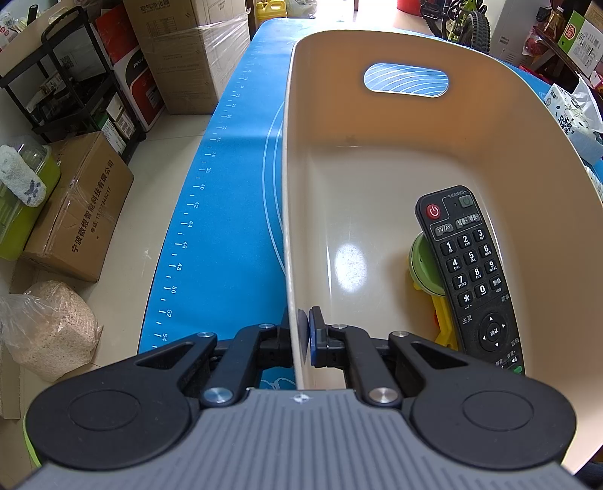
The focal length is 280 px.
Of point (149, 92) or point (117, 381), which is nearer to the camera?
point (117, 381)

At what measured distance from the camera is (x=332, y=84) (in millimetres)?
198

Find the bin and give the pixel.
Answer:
[290,189]

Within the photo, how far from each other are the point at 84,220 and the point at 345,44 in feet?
2.455

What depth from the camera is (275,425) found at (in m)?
0.047

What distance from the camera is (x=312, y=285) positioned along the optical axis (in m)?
0.192

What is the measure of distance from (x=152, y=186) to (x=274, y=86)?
657 mm

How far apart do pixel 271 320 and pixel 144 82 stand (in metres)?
0.996

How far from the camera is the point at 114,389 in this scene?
4.9 centimetres

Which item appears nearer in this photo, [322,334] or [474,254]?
[322,334]

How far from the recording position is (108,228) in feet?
2.280

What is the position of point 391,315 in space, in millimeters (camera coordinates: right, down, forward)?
(65, 50, 192)

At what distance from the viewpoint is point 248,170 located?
24.9 centimetres

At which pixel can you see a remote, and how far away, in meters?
[471, 271], 0.147 meters

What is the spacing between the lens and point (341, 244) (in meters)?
0.214

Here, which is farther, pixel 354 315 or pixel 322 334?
pixel 354 315

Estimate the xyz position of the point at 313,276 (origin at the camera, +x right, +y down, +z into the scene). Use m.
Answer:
(0.008, 0.021, 0.195)

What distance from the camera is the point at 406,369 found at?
0.072 m

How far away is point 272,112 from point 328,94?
0.095 meters
